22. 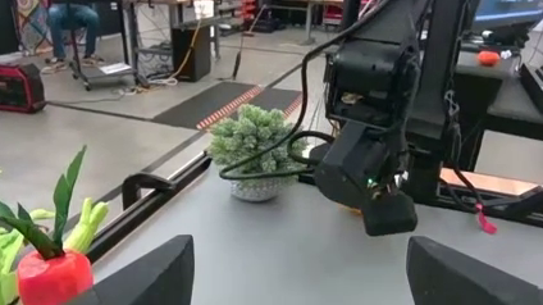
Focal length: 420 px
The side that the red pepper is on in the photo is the left.
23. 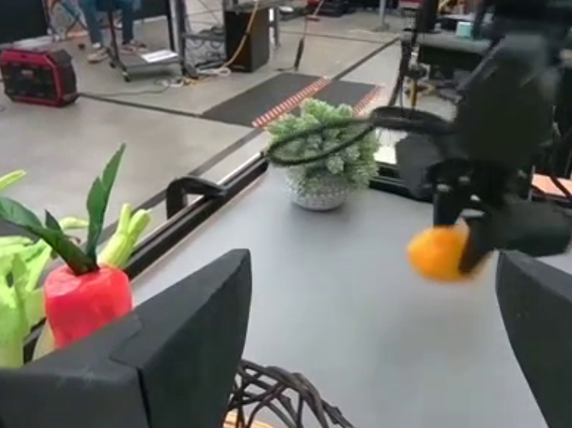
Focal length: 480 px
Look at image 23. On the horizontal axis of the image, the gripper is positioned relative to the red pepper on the right.
